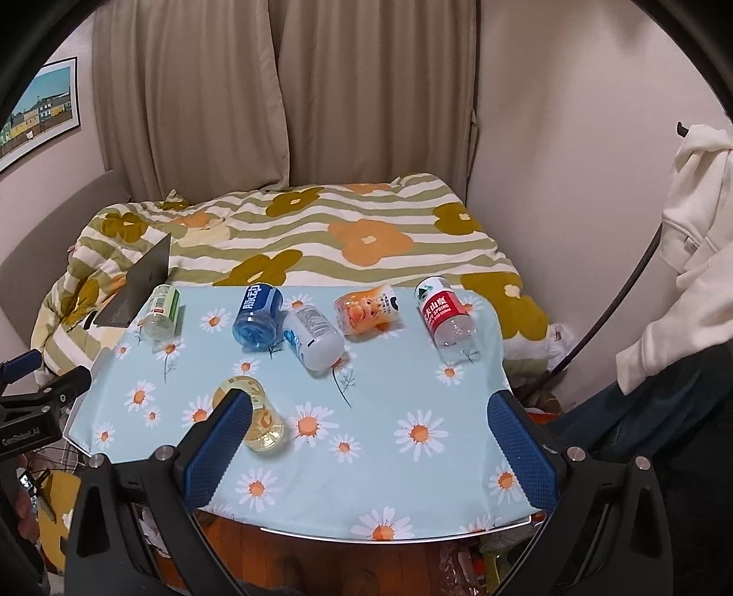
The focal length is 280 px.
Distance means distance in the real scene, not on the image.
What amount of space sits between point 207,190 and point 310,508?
1.704 metres

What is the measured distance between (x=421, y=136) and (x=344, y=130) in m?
0.428

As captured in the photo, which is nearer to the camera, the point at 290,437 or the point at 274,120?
the point at 290,437

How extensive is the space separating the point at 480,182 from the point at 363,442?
135.3cm

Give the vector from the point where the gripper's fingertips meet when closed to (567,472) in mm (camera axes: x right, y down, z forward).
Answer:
(59, 11, -71)

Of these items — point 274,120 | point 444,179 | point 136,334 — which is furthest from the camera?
point 444,179

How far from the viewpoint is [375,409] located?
0.337 metres

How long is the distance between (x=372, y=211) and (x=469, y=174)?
0.675m

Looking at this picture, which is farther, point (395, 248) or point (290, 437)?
point (395, 248)

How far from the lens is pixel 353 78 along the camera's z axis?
1035 mm

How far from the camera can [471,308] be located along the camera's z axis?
45.8cm

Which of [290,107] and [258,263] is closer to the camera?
[258,263]

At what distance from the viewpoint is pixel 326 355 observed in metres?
0.356

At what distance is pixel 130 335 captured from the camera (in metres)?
0.407

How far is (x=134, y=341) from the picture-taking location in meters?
0.397

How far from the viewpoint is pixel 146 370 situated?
357 mm

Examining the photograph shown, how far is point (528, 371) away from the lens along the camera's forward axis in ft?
1.848

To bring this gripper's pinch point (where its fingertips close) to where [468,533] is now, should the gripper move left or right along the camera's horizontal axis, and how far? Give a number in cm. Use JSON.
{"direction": "right", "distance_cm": 10.6}

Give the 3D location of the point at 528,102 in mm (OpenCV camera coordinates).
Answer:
(603, -789, 701)

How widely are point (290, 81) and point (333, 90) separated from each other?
221 millimetres

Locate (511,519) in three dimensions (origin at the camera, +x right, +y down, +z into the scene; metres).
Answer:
(0.161, 0.230, 0.219)

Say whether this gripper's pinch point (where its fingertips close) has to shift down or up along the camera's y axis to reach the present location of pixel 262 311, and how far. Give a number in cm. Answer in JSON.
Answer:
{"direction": "up", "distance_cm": 3.8}

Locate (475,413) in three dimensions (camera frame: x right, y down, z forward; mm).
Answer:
(138, 130, 327)

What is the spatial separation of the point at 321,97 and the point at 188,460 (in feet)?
5.053

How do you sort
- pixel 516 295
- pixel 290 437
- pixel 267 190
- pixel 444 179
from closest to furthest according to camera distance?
pixel 290 437
pixel 516 295
pixel 267 190
pixel 444 179

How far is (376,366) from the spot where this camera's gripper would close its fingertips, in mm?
257

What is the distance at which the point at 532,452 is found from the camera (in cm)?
7.2
